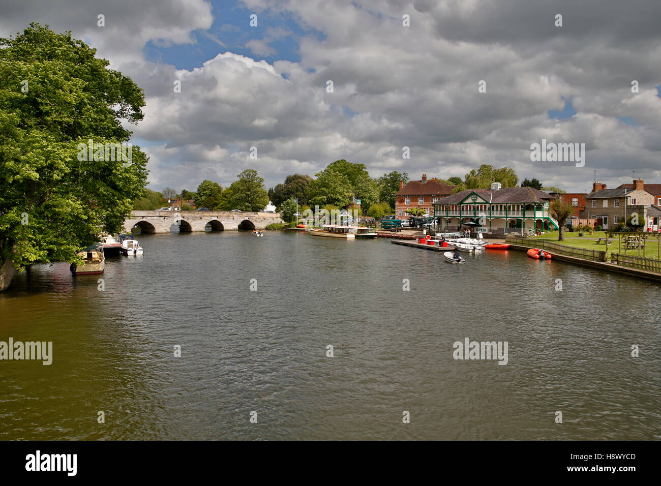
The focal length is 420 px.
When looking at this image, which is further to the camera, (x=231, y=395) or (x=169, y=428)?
(x=231, y=395)

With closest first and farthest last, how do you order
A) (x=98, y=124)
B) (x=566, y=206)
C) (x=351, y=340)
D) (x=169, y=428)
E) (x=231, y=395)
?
(x=169, y=428)
(x=231, y=395)
(x=351, y=340)
(x=98, y=124)
(x=566, y=206)

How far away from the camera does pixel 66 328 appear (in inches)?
930

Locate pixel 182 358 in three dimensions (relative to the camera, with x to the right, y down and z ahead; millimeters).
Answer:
(-6837, 5336, 19266)

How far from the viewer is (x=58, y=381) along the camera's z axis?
16641 millimetres

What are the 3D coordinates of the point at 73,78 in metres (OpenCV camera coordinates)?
(-17.91, -11.50, 29.11)

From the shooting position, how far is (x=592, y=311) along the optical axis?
28.0 metres

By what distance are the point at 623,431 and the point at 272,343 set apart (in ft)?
48.6

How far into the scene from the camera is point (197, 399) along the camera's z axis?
15281 mm

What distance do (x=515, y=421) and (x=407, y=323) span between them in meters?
11.6

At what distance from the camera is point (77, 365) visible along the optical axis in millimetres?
18297

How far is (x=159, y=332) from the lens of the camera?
23281 mm

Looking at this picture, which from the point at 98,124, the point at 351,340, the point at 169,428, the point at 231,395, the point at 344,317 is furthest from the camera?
the point at 98,124

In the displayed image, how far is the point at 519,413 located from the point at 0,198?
31.3 m

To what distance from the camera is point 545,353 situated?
20203 millimetres

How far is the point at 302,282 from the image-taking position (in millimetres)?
39094

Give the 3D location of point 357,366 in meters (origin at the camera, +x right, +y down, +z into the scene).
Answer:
(1.21, 5.48, 18.56)

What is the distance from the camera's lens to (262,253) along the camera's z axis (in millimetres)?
64938

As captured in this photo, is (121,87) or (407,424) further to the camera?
(121,87)

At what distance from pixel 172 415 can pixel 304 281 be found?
84.6 ft

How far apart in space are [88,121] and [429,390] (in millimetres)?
29361

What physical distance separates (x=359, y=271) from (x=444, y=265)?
12086mm

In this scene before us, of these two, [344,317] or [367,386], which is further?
[344,317]
